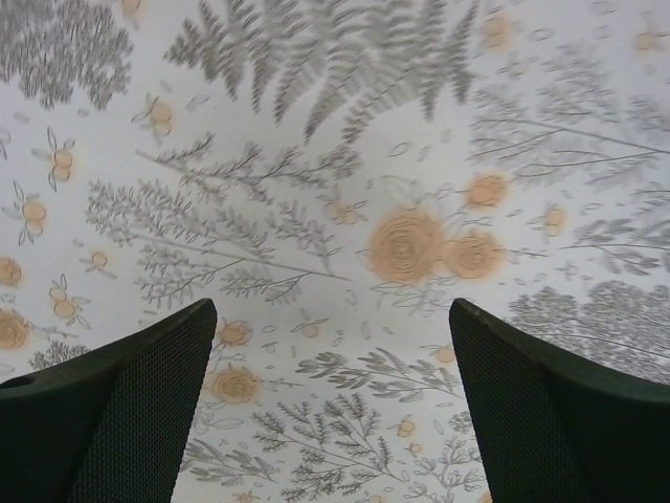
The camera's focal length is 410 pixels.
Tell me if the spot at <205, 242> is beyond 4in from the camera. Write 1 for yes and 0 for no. 1
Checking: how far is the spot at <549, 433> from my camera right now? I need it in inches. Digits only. 3.2
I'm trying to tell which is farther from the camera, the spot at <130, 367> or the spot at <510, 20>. spot at <510, 20>
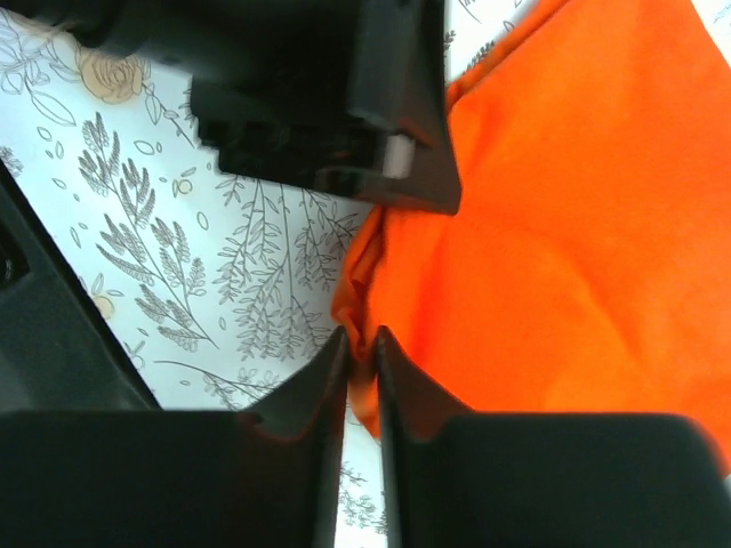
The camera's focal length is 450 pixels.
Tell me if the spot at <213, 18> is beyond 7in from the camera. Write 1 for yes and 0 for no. 0
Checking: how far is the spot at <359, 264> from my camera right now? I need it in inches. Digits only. 6.8
